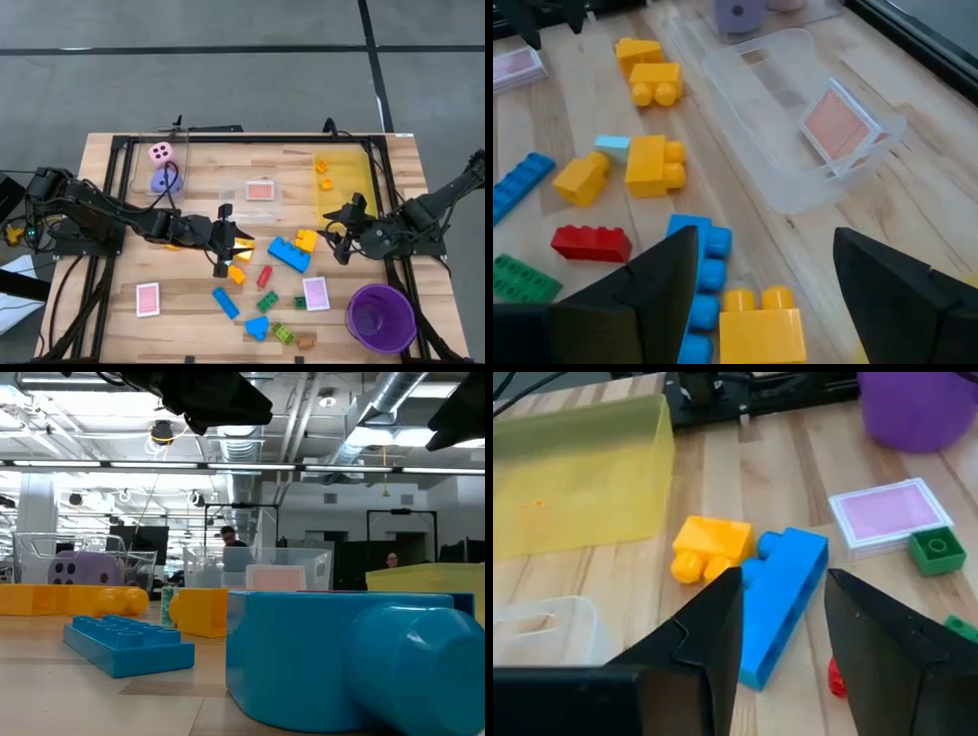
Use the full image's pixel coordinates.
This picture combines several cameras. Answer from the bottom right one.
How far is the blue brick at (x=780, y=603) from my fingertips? 19 cm
